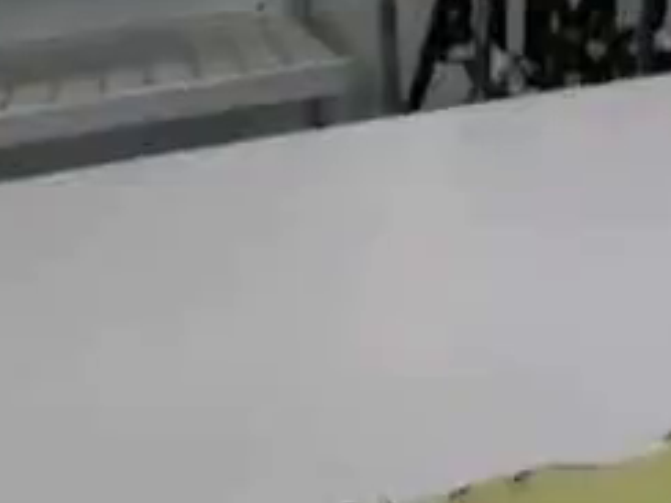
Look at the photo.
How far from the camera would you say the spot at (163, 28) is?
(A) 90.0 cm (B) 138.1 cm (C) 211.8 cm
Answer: (B) 138.1 cm
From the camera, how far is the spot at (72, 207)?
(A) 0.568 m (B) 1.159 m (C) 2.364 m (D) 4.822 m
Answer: (A) 0.568 m
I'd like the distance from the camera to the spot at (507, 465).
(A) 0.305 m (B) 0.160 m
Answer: (A) 0.305 m
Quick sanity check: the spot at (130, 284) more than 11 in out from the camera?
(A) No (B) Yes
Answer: (B) Yes
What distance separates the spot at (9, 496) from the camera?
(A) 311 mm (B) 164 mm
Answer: (A) 311 mm
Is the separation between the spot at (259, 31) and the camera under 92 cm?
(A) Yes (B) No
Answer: (B) No
